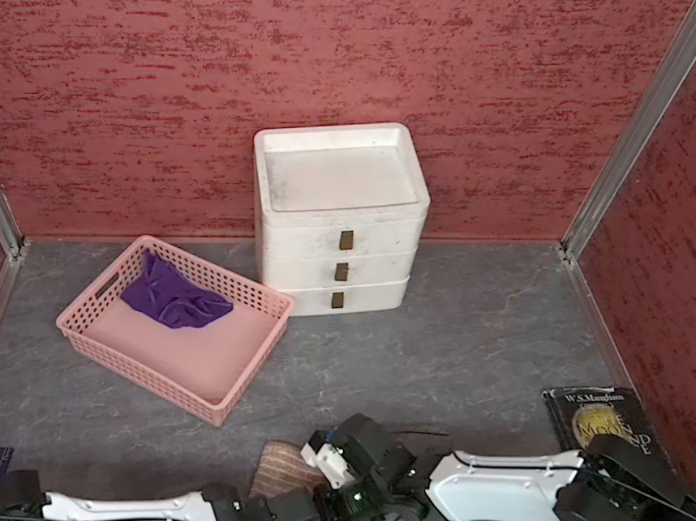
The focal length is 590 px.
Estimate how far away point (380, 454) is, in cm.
71.9
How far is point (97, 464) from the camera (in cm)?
92.7
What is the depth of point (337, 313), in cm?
110.2
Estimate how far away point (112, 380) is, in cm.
102.0
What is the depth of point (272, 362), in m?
1.049
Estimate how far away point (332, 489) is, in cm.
79.9
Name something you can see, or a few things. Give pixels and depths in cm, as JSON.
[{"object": "purple dishcloth", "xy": [164, 294], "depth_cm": 110.0}, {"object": "pink plastic basket", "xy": [206, 369], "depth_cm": 103.9}, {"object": "white three-drawer organizer", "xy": [337, 246], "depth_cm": 97.7}]
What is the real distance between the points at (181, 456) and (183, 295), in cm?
30.6
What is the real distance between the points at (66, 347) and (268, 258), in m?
0.393
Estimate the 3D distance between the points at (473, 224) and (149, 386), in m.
0.747
